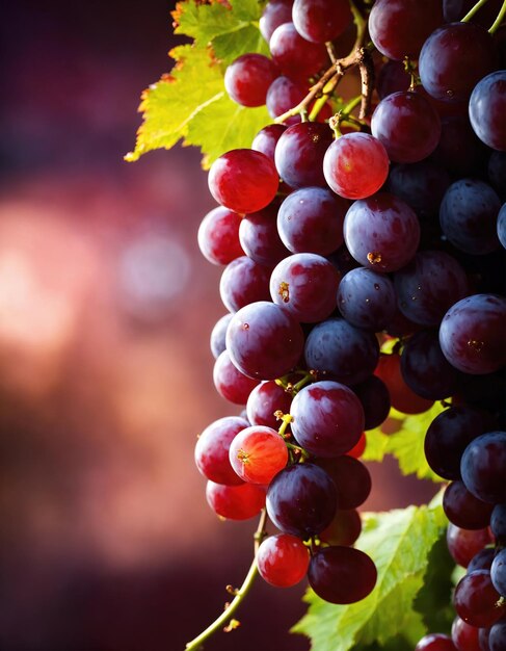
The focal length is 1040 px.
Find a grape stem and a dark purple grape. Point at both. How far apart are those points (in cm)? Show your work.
Grape stem: at (237, 595), depth ≈ 28.2 cm
Dark purple grape: at (381, 232), depth ≈ 25.8 cm
Difference in the image plane ≈ 10.3 cm
Depth difference = 28.2 − 25.8 = 2.4 cm
Straight-line distance = √(difference in the image plane² + depth difference²) = √(10.3² + 2.4²) = 10.6 cm
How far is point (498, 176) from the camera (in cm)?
26.4
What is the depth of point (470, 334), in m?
0.25
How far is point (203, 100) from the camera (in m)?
0.34
